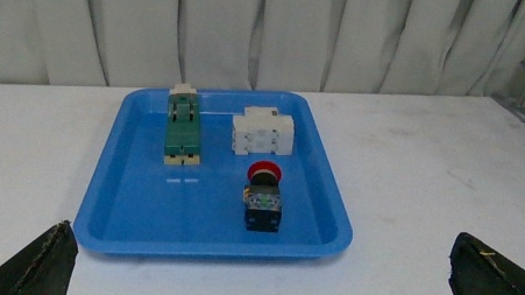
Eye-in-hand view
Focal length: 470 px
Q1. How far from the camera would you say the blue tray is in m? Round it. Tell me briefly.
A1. Its depth is about 0.51 meters.

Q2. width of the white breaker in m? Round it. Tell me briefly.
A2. I'd put it at 0.08 meters.

